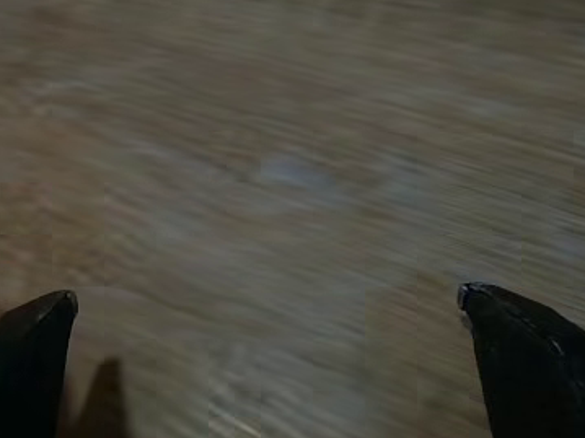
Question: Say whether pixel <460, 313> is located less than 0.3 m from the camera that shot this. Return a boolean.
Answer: true

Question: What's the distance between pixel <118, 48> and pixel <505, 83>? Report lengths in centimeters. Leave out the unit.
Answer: 10.3

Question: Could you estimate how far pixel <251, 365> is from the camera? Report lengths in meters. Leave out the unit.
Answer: 0.121

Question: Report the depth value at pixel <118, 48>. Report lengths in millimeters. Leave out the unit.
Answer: 183

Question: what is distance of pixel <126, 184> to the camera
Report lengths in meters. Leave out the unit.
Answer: 0.152

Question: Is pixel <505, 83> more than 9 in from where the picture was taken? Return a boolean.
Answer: false

